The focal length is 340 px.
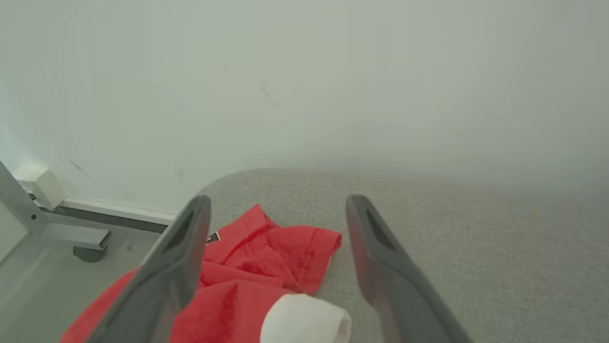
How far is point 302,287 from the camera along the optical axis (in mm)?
241

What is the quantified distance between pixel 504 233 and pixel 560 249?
0.040 metres

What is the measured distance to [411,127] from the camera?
430mm

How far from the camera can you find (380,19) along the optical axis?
373 mm

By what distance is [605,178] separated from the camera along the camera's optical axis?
41.2cm

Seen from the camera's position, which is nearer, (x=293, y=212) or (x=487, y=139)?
(x=293, y=212)

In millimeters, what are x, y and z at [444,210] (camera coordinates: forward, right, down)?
(319, 129, 37)

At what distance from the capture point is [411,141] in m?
0.440

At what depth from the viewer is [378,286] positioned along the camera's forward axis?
8.1 centimetres

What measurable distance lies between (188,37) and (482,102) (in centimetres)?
35.9

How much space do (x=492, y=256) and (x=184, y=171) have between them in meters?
0.454

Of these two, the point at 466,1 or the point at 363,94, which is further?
the point at 363,94

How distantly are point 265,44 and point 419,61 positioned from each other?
17.6cm

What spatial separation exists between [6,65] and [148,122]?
261 millimetres

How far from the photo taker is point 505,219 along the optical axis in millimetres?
306

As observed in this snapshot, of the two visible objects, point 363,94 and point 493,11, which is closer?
point 493,11

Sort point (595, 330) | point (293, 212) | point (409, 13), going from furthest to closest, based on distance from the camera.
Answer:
1. point (409, 13)
2. point (293, 212)
3. point (595, 330)

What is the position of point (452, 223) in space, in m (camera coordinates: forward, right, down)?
(0.304, 0.130, 0.046)

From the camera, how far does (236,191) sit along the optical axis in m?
0.370

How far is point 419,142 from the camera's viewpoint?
0.438 meters

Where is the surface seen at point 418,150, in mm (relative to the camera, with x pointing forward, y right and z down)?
(444, 145, -26)

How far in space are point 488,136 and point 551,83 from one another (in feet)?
0.257

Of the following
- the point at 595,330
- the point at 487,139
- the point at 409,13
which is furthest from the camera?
the point at 487,139
